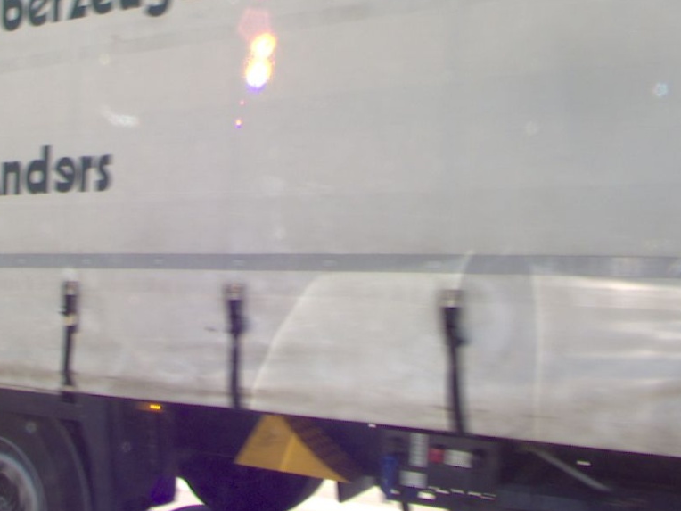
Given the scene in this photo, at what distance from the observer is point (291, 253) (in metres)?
2.68

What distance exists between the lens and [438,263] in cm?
249

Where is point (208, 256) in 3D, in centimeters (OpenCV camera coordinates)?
(-43, 0, 280)

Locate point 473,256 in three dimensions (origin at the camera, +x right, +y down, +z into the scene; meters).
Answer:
(0.35, 0.00, 2.48)

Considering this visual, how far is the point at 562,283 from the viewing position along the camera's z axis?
254 cm

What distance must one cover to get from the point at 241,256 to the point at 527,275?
85 cm

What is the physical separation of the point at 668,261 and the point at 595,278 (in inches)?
7.2

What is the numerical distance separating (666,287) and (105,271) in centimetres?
182

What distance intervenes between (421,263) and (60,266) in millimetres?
1376

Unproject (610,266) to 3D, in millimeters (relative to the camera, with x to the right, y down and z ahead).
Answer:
(660, 27, 2331)

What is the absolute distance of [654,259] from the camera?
231 cm

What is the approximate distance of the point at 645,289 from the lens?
2580mm

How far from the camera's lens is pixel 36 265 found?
10.3 feet

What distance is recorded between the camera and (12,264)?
3213mm

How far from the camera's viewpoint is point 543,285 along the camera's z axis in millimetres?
2638

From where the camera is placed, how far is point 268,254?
270 centimetres
